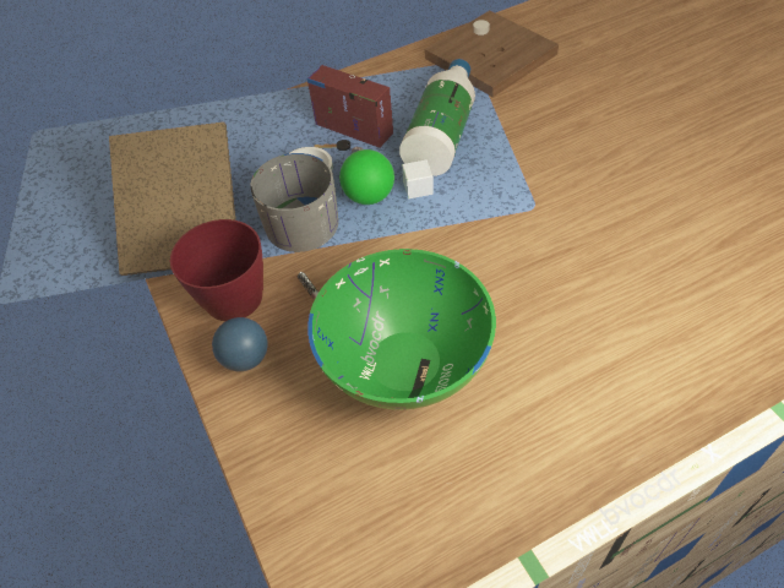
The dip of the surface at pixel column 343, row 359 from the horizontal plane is 48°.
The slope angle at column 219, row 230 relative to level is 83°.
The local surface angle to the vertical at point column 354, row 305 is 36°.
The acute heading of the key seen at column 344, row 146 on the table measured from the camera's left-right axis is 1°.
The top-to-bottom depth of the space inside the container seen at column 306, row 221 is 3 inches.
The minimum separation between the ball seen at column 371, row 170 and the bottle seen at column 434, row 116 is 1 inch.
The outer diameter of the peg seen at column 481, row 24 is 1 inch.
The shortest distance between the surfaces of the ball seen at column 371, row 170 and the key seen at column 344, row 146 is 3 inches.
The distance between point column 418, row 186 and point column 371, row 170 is 3 inches.
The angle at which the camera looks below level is 52°.
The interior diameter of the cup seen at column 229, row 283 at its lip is 4 inches.
